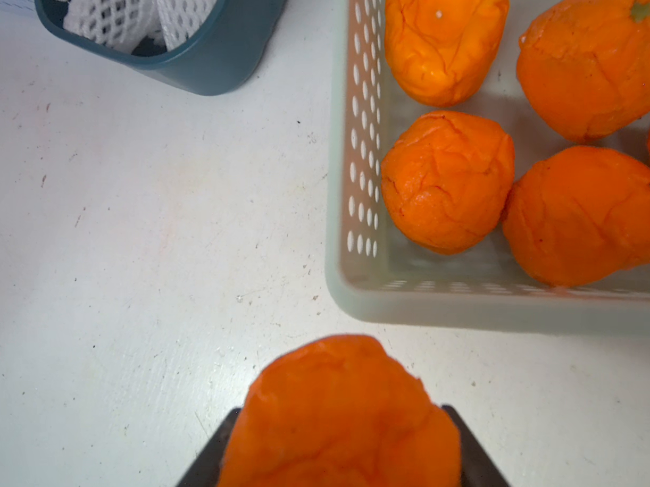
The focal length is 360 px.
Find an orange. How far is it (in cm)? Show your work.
Location: (446, 7)
Edges: (385, 7), (503, 30)
Size in pixels = √((503 - 385)² + (30 - 7)²) = 120 px
Real size ≈ 6.0 cm
Distance = focal length · real size / size in pixels = 360 · 6.0 / 120 = 18.0 cm
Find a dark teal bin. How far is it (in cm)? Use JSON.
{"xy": [211, 63], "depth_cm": 22.7}
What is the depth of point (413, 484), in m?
0.062
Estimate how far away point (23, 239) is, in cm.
30.9
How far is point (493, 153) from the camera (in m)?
0.159
